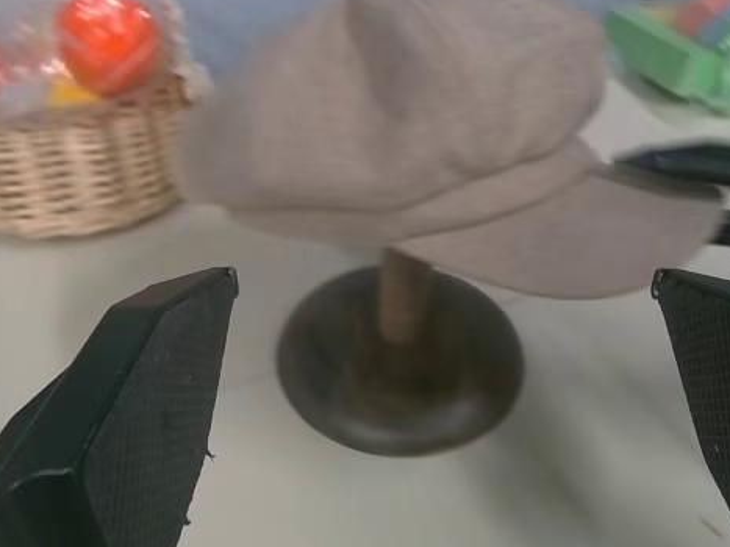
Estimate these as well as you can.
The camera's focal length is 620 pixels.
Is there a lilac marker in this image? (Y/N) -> N
Compute the depth of the spot at pixel (207, 285) in camera coordinates. (Unit: cm) Leave out the unit. -> 9.4
how far is the spot at pixel (447, 128) from the spot at pixel (721, 235) in real life
(Unit: cm) Leave out the unit. -> 12.7
camera to the dark wooden hat stand seen at (397, 361) distance pls
(Unit: cm) Leave out the unit. (Use "unknown" if it's out of view.) -> 36.6
